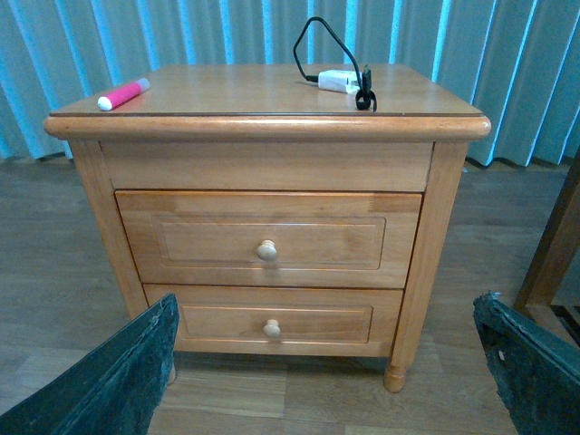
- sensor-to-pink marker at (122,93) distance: 0.430 meters
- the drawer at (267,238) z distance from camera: 0.463 meters
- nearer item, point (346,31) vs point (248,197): Point (248,197)
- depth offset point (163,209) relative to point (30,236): -0.636 meters
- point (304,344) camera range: 0.574 meters
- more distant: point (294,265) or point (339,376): Point (339,376)
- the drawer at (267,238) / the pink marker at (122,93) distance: 0.248 meters
